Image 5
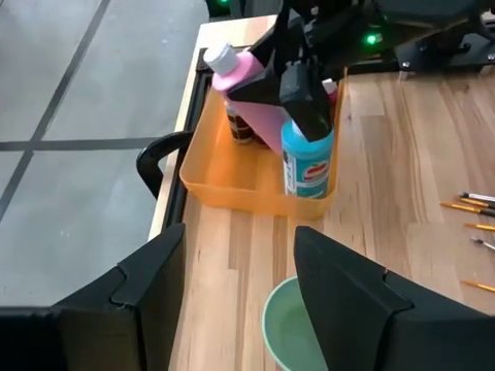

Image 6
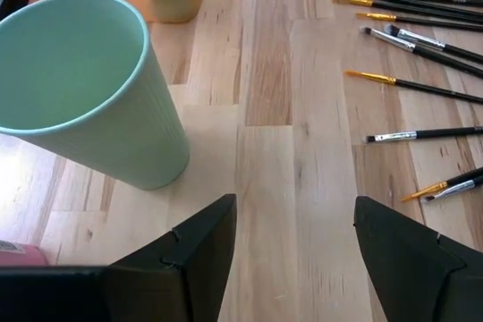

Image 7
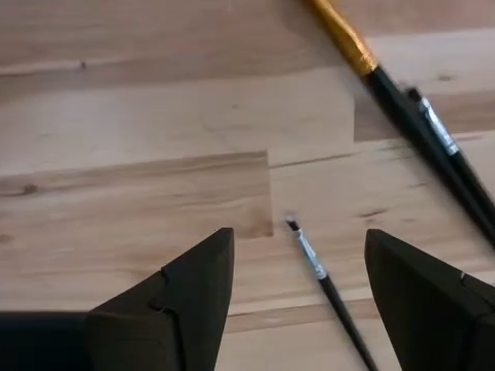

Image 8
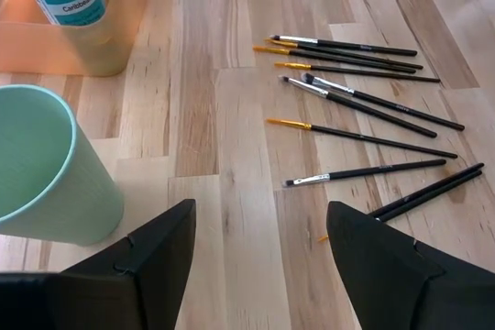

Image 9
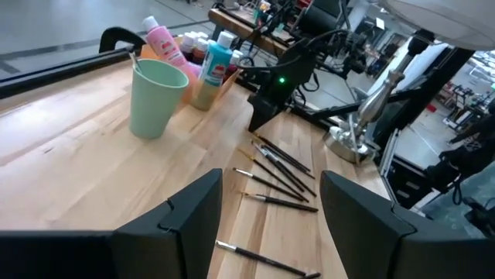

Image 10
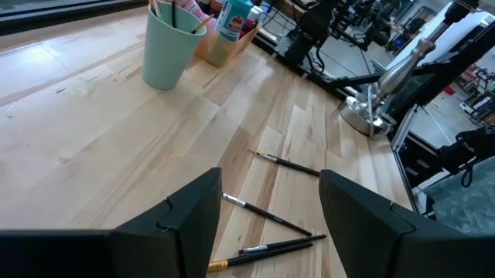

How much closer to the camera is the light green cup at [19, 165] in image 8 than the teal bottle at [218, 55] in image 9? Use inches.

11.7 inches.

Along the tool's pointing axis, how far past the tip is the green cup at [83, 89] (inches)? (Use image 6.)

3.4 inches.

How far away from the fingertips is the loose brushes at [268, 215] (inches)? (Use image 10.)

9.1 inches.

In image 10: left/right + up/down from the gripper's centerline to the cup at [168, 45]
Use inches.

Left 4.7 inches; up 2.5 inches.

